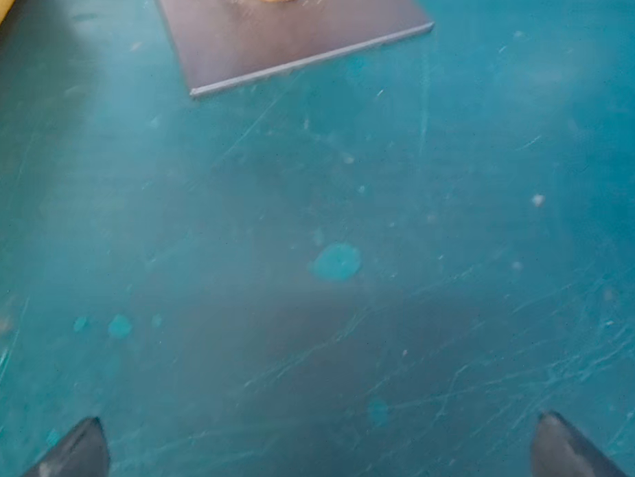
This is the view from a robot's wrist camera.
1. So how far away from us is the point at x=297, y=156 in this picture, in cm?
The depth is 22.2 cm.
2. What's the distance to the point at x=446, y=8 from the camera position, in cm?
Its depth is about 28.6 cm.
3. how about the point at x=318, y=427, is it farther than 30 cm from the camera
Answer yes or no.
No.
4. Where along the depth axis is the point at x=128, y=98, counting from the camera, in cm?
It's 23.3 cm away.
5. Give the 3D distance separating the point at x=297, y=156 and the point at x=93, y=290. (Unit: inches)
Looks like 4.1 in.
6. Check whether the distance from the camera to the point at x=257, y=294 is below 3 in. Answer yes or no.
No.
